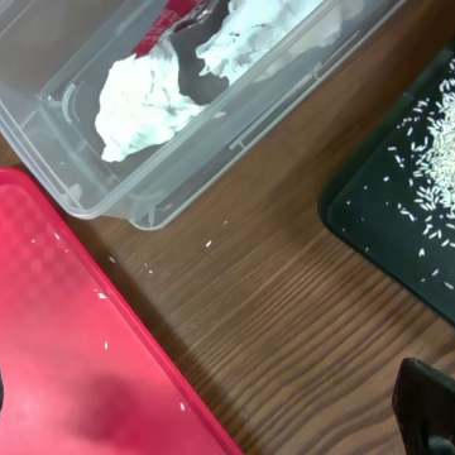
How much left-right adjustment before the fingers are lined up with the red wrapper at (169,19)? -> Left 2.4 centimeters
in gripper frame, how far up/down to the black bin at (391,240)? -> Down 7.2 centimeters
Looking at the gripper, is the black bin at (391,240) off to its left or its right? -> Right
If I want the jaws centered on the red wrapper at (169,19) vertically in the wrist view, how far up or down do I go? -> Up 8.6 centimeters
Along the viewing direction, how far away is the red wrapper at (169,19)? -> Roughly 33.1 centimeters
